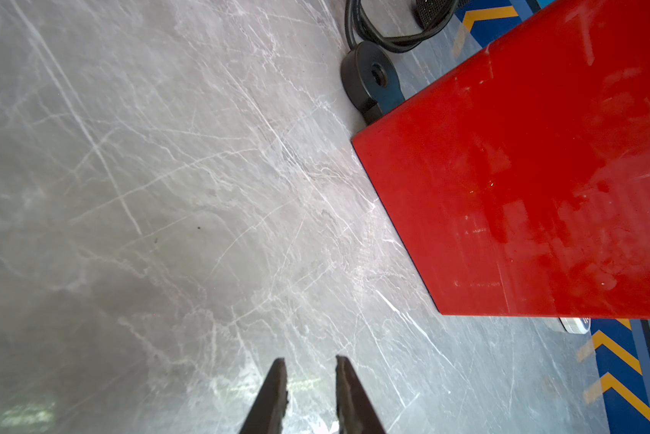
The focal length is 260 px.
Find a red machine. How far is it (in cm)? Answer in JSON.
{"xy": [526, 167], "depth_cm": 15.5}
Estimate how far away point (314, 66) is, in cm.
21.1
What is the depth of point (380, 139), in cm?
20.3
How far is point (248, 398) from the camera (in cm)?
13.8
